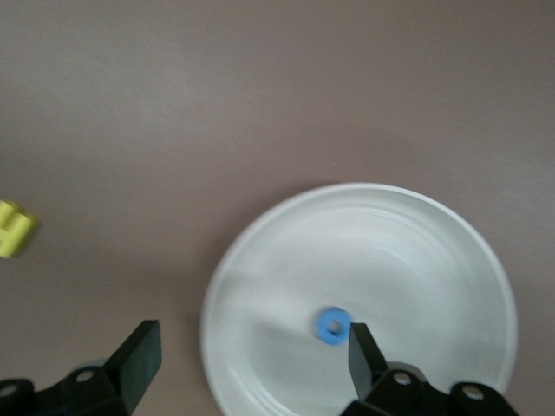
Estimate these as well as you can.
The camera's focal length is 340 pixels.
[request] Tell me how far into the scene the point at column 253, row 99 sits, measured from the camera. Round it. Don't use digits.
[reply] Twenty-two centimetres
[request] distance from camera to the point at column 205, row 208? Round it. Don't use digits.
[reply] Twenty-three centimetres
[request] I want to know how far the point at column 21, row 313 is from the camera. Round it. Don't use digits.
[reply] Twenty-four centimetres
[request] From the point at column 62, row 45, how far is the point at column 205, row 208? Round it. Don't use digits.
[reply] Fourteen centimetres
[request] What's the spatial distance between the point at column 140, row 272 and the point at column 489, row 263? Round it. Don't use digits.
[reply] Twenty-three centimetres
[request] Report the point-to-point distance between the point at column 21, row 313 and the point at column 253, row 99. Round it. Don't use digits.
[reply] Twenty-two centimetres
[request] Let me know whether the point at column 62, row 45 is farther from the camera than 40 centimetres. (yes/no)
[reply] No
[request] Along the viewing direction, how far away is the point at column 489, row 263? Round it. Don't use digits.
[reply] Twenty-one centimetres
